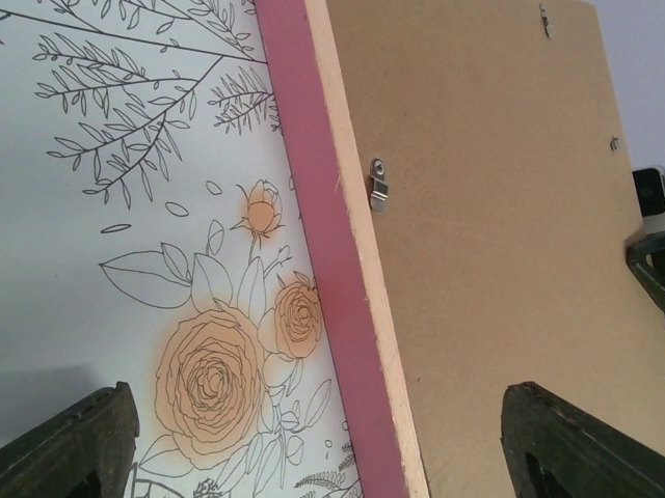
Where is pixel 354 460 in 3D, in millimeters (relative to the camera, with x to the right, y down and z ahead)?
(8, 81, 172)

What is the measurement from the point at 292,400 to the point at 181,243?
0.212ft

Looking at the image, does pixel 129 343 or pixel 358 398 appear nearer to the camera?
pixel 129 343

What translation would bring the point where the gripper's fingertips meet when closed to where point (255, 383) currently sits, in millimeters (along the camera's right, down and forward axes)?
(-20, 6, 38)

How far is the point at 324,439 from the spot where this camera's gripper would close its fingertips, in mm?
71

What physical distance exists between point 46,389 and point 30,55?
0.070 m

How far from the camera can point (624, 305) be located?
0.331 metres

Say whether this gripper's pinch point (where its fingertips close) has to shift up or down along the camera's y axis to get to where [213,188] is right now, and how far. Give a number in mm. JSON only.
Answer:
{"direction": "up", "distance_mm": 52}

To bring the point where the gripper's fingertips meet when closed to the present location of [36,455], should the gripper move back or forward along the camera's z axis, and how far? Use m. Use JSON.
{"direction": "back", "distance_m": 0.033}

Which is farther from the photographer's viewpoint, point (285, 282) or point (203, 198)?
point (285, 282)

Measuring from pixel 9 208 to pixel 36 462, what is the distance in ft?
0.162

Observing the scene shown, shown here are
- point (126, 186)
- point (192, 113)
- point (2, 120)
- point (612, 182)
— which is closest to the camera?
point (2, 120)

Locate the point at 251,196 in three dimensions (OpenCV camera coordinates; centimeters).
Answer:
(-2.6, -1.7, 14.3)

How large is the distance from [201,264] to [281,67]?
7.7 cm

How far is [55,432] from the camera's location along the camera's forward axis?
0.069m

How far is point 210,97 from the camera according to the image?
0.133 meters

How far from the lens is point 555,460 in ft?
0.250

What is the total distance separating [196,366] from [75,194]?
0.052 m

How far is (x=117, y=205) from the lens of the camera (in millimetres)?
104

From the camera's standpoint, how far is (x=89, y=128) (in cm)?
10.0

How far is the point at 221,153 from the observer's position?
134mm

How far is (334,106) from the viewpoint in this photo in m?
0.149

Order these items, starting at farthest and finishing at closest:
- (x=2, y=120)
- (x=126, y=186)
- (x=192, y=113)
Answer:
(x=192, y=113) → (x=126, y=186) → (x=2, y=120)

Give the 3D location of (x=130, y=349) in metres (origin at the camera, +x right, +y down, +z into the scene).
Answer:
(-0.047, 0.023, 0.101)

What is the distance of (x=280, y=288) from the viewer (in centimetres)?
14.9
